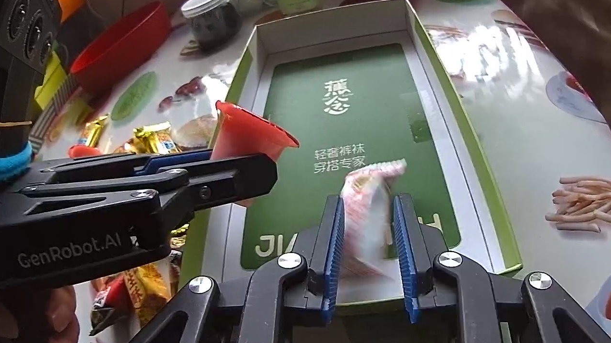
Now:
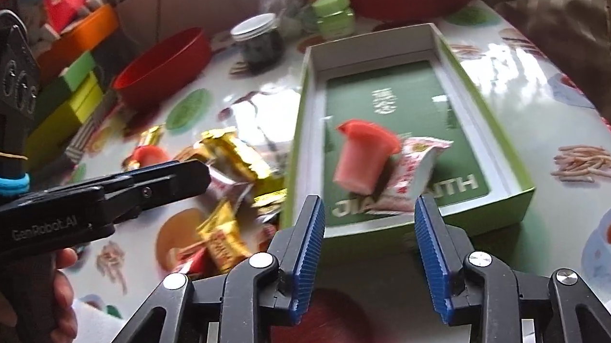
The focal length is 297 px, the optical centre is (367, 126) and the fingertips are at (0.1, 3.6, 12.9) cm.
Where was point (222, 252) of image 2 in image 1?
[134, 287]
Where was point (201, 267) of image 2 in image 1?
[120, 299]
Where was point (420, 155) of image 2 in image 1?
[365, 188]
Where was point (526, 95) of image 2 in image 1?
[519, 97]
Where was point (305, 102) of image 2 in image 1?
[241, 94]
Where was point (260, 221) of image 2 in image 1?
[171, 257]
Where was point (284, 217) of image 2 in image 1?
[185, 257]
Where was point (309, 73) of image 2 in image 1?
[252, 56]
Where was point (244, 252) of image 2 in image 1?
[156, 289]
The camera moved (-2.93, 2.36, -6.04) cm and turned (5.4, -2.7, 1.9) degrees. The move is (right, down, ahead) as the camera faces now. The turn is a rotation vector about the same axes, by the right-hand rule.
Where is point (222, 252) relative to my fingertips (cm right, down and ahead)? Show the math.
In image 1: (134, 287)
Lens distortion: too large to triangulate
Depth by eye ≈ 17.2 cm
Right of the camera ≈ -9.9 cm
Down from the camera ≈ 8.6 cm
Offset = (right, down, depth) - fingertips = (-9.9, 8.6, 17.2) - (0.1, 3.6, 12.9) = (-10.0, 5.0, 4.3) cm
Between the fingers? no
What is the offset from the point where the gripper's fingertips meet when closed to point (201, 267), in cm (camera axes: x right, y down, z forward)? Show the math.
In image 1: (120, 299)
Lens distortion: too large to triangulate
Depth by eye ≈ 17.3 cm
Right of the camera ≈ -12.0 cm
Down from the camera ≈ 10.3 cm
Offset = (right, down, depth) - fingertips = (-12.0, 10.3, 17.3) - (0.1, 3.6, 12.9) = (-12.1, 6.7, 4.4) cm
Between the fingers? no
